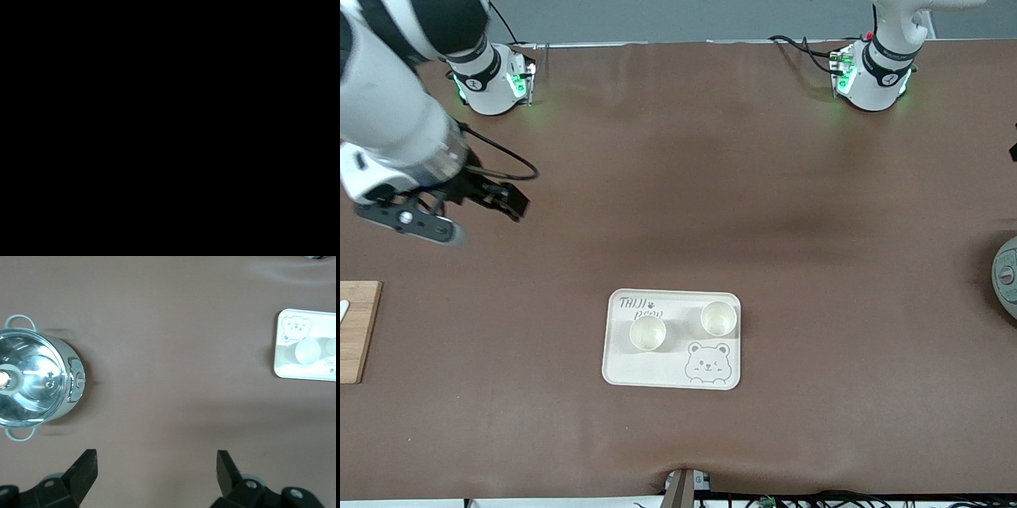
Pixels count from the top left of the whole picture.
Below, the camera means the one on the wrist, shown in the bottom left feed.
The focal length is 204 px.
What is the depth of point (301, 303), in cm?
66.0
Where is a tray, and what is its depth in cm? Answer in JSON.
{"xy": [304, 370], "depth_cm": 66.7}
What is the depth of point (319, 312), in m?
0.658
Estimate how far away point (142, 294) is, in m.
0.624
